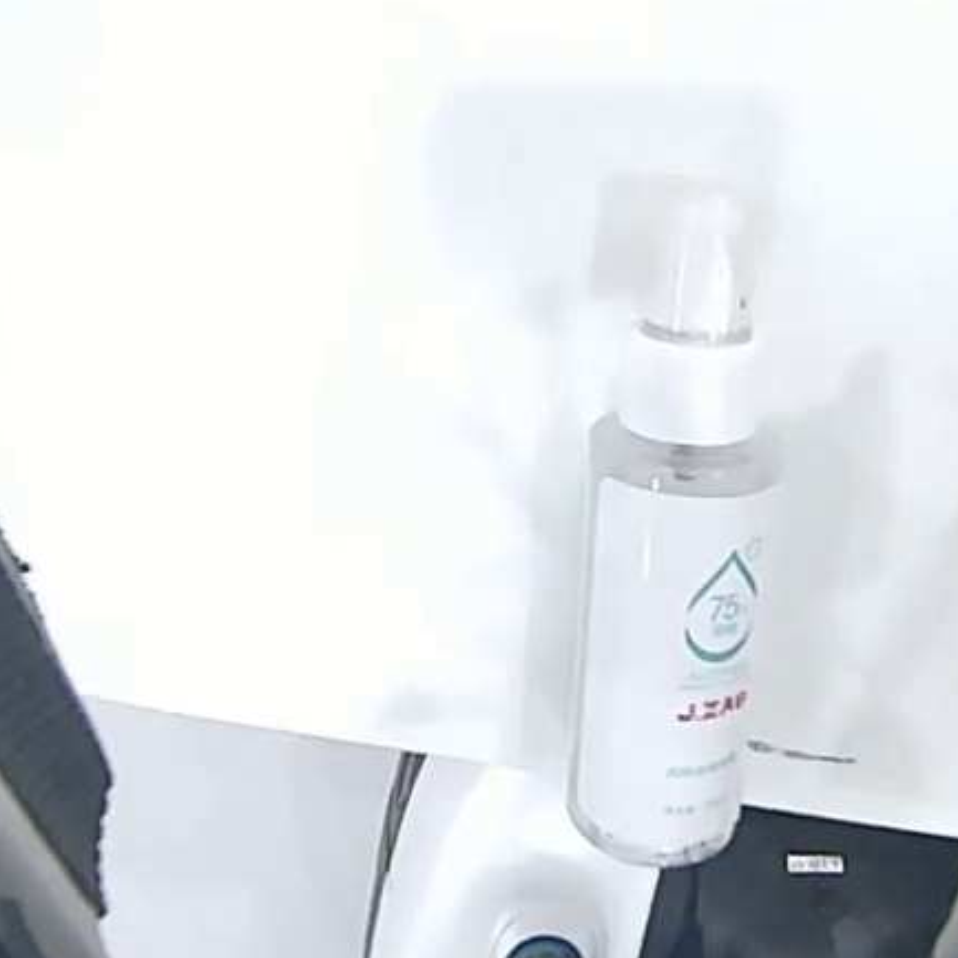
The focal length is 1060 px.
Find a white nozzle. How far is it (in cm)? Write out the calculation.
Location: (693, 383)
Endpoints: (680, 207), (689, 444)
Apparent span = √((689 - 680)² + (444 - 207)²) = 237 px
Actual span ≈ 4.4 cm
Depth = focal length · actual span / apparent span = 1060 · 4.4 / 237 = 19.7 cm
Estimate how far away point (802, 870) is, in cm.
73.4
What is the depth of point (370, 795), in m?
0.97
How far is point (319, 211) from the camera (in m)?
0.21
